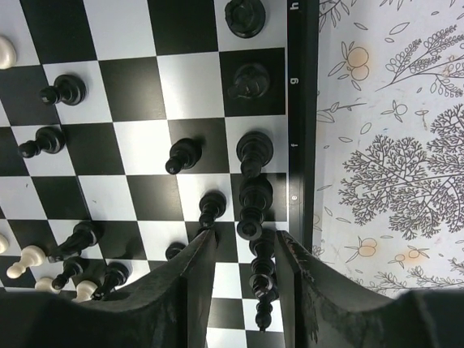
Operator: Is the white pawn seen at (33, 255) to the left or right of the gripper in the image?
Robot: Left
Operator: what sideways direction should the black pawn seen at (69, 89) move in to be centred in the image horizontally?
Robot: Right
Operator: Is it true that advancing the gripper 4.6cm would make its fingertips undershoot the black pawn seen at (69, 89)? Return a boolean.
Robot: True
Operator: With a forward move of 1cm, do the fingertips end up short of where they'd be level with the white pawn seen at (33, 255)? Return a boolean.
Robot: True
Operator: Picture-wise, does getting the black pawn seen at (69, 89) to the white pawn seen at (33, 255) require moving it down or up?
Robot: Down
